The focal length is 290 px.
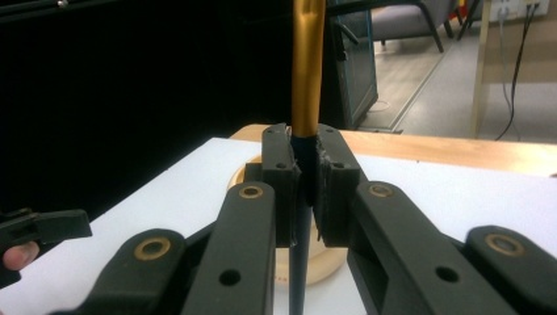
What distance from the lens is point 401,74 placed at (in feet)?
8.82

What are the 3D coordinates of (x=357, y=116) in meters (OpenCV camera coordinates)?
(0.539, -0.278, 1.926)

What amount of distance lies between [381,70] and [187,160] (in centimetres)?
283.4

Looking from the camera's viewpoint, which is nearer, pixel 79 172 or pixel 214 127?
pixel 79 172

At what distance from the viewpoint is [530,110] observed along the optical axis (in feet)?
5.39

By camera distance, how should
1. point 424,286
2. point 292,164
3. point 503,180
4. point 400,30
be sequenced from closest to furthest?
point 424,286
point 292,164
point 503,180
point 400,30

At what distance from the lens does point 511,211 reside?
27.1 cm

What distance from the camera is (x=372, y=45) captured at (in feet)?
6.48

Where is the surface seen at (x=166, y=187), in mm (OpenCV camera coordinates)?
(-189, 50, 482)

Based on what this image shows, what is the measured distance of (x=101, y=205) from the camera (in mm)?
1076

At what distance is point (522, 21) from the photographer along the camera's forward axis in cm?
110.6

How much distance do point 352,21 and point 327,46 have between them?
0.35 meters

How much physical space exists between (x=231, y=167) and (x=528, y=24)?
1.31 m

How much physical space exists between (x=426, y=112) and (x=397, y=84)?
0.64m

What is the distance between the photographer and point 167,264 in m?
0.05

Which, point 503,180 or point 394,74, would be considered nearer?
point 503,180

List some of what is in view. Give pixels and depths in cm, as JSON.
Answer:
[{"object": "thin pen", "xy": [306, 79], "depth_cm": 9.1}]

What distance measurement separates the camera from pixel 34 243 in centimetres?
22.9
